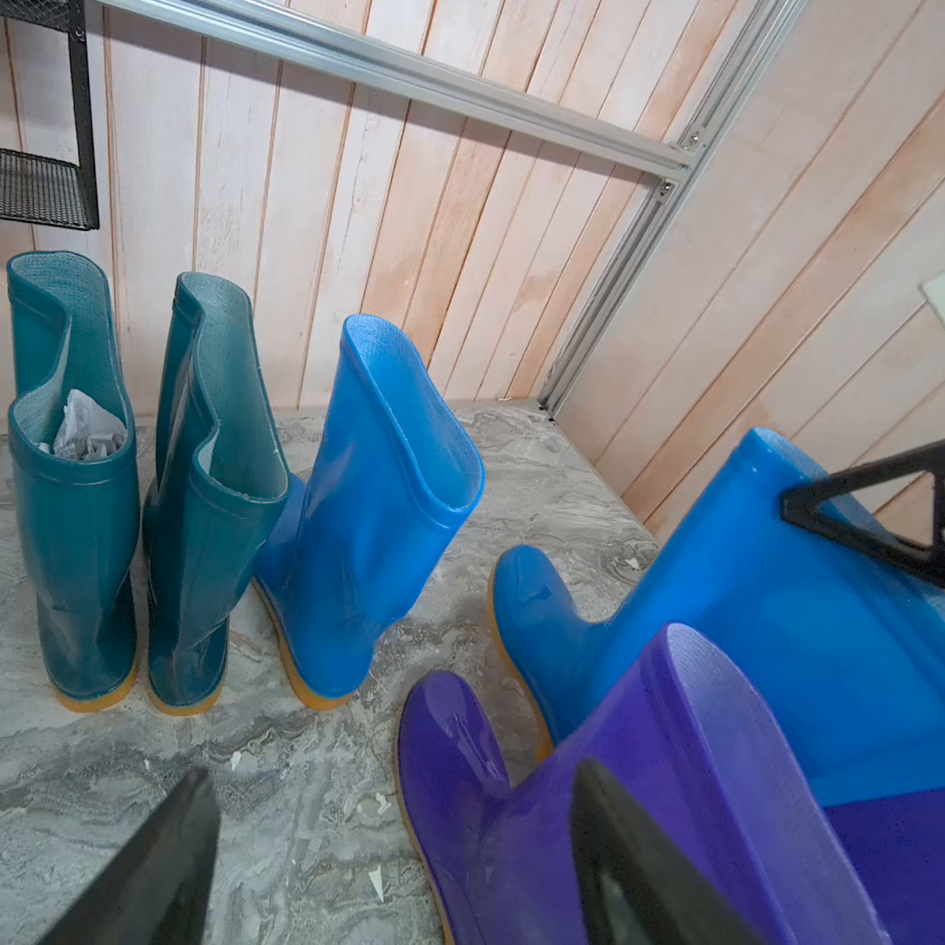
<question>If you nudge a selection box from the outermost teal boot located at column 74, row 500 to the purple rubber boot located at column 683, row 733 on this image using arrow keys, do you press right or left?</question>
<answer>right</answer>
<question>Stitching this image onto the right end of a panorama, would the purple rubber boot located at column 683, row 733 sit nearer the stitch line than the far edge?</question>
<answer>no</answer>
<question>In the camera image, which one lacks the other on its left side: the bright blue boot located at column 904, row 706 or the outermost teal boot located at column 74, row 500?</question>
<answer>the outermost teal boot</answer>
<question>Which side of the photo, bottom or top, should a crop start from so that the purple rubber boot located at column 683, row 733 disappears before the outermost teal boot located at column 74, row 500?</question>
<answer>bottom</answer>
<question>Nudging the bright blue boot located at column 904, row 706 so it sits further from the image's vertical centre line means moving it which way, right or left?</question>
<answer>right</answer>
